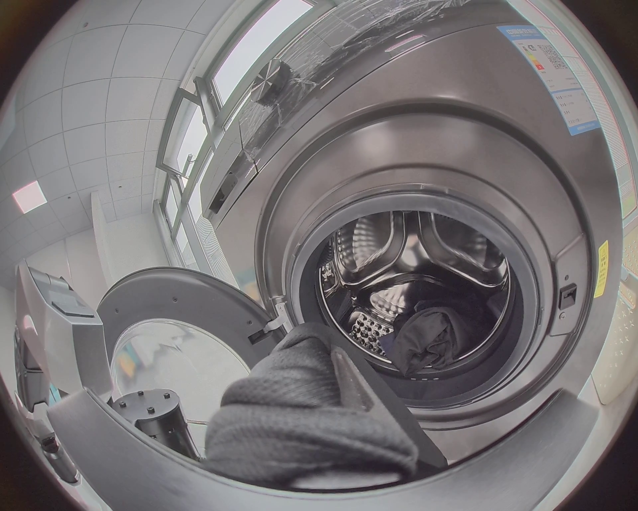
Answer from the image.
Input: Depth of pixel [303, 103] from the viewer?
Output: 5.5 in
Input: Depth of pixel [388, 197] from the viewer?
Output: 5.5 in
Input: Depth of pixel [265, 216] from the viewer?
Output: 9.1 in
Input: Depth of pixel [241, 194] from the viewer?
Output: 9.5 in
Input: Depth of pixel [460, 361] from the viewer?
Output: 7.9 in
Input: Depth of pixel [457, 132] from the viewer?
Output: 3.6 in
